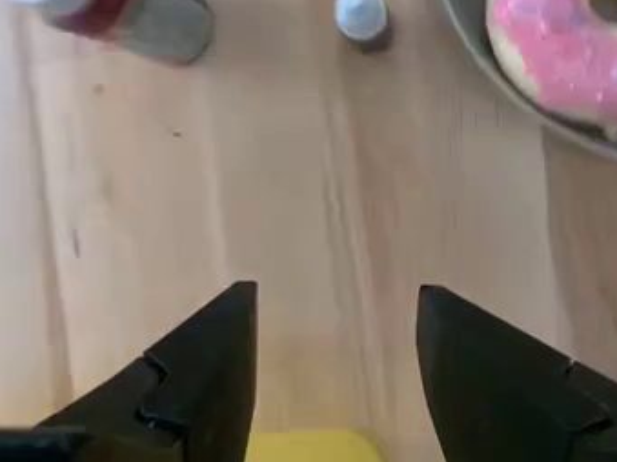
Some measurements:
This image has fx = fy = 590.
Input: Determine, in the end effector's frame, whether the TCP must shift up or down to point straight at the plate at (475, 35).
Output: up
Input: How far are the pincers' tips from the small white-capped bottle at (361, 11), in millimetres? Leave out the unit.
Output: 126
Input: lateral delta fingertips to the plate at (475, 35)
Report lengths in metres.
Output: right 0.053
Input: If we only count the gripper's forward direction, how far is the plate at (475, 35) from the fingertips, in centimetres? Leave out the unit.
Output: 11.7
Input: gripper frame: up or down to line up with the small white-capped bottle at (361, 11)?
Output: up
